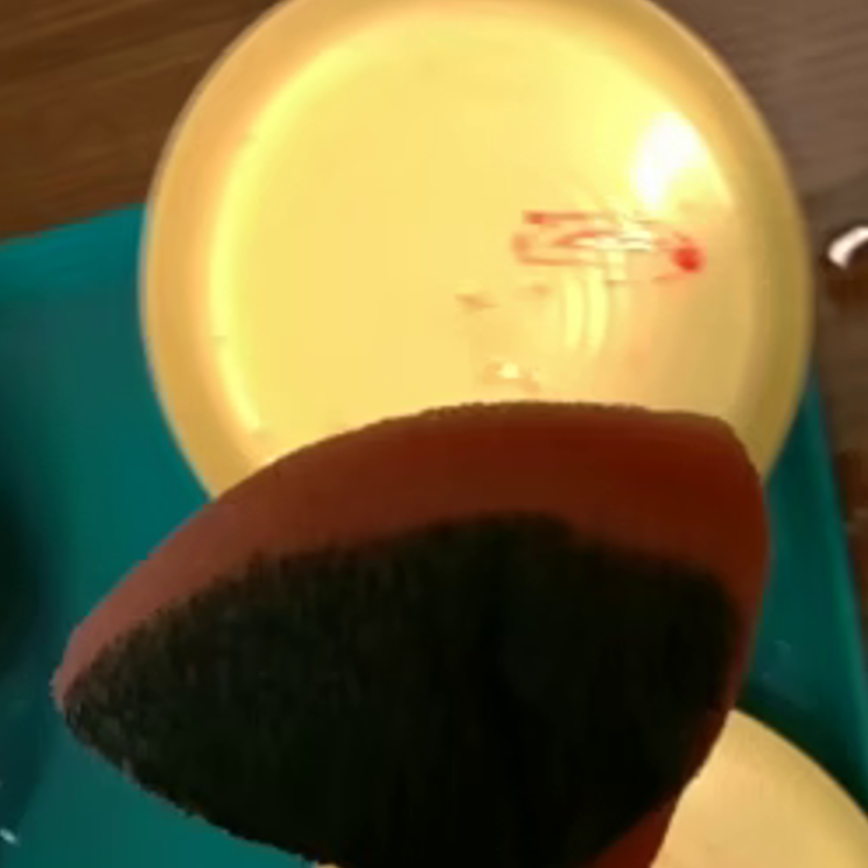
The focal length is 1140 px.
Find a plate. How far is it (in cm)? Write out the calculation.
Location: (477, 215)
Endpoints: (147, 228), (791, 199)
Apparent size = sqrt((791 - 147)^2 + (228 - 199)^2) = 645 px
Real size ≈ 17.7 cm
Distance = focal length * real size / apparent size = 1140 * 17.7 / 645 = 31.3 cm
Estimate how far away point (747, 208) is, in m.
0.294
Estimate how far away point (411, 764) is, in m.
0.089
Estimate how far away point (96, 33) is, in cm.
35.5
